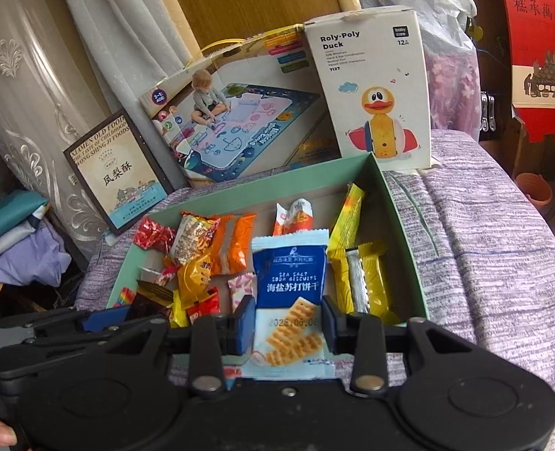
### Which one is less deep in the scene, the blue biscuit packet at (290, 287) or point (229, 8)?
blue biscuit packet at (290, 287)

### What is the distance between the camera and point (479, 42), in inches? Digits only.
17.6

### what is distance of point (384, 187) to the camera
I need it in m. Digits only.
0.299

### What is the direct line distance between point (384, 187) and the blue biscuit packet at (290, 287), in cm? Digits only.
20.9

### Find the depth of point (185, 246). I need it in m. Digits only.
0.366

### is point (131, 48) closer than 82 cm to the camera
Yes

